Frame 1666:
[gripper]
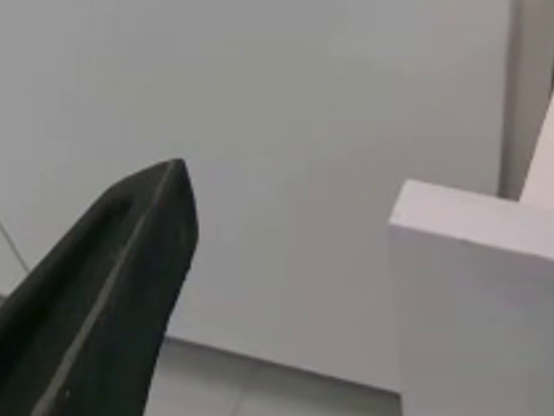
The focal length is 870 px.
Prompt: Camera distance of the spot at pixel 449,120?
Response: 402 mm

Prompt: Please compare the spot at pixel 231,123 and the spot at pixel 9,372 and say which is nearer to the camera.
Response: The spot at pixel 9,372

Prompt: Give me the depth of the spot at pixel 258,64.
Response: 423 mm

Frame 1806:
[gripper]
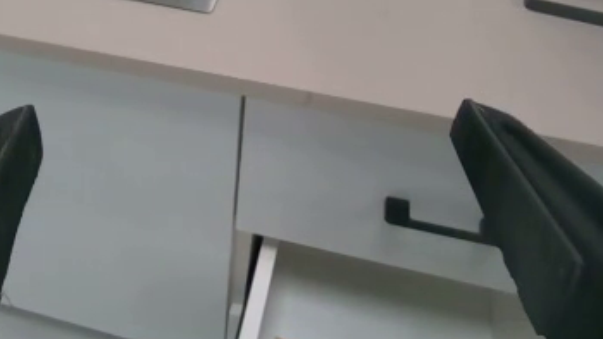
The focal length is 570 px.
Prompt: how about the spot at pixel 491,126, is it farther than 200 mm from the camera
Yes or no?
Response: No

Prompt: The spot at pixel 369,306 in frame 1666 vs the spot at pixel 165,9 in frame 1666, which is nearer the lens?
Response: The spot at pixel 165,9 in frame 1666

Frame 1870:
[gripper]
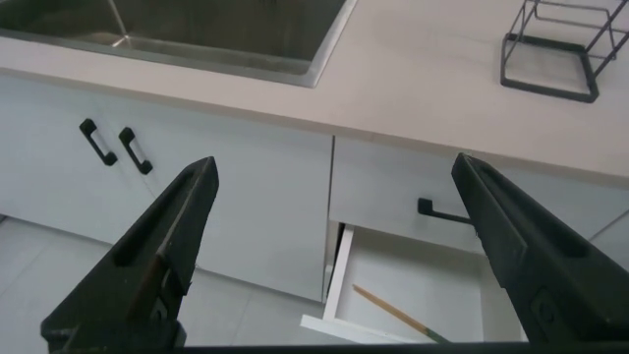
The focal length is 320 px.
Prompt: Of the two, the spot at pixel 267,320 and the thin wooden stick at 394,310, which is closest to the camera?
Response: The thin wooden stick at 394,310

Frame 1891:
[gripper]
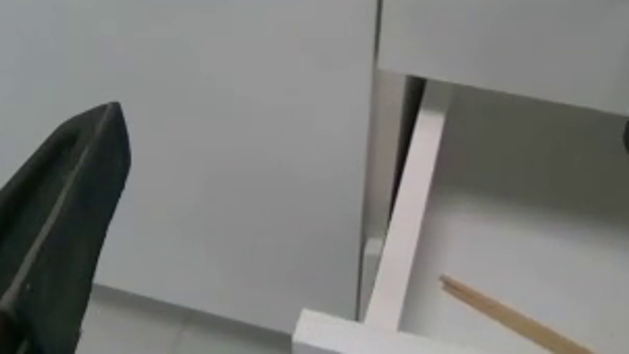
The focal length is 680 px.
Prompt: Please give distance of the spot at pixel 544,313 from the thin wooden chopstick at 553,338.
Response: 19 mm

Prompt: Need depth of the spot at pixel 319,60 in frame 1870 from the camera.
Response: 430 mm

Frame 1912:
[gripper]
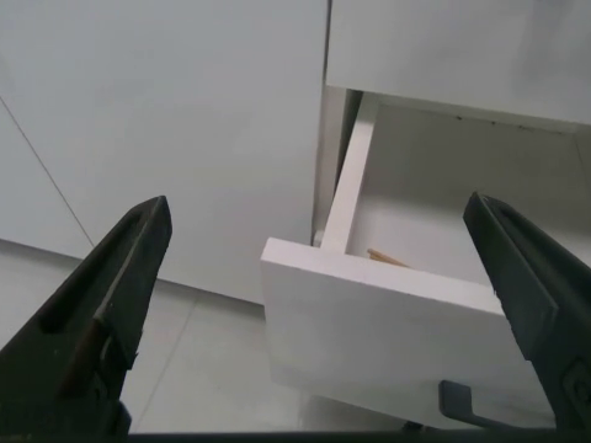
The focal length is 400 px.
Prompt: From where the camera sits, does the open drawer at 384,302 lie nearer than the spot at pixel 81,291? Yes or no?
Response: No

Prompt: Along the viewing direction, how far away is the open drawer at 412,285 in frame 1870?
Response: 659 mm

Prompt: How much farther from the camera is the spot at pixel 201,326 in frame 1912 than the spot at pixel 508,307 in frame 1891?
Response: 161 mm

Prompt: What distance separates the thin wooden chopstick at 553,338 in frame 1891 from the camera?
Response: 478 mm

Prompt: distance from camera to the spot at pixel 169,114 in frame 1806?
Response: 421 mm

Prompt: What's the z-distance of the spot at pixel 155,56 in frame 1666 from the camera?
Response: 446 mm

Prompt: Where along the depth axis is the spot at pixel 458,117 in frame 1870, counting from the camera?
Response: 360 mm

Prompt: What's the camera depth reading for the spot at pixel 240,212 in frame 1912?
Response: 466 mm

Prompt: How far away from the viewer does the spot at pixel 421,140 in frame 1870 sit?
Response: 336 mm

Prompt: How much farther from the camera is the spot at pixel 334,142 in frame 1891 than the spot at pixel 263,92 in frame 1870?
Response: 79 mm

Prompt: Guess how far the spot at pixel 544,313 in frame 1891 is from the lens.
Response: 490 mm

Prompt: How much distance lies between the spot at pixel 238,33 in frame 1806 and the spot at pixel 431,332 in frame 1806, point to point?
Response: 498 mm

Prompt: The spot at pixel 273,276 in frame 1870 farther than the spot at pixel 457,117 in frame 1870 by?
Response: 431 mm

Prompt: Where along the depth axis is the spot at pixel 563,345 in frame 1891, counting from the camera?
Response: 475 mm

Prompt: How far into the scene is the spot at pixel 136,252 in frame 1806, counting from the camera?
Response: 633 mm

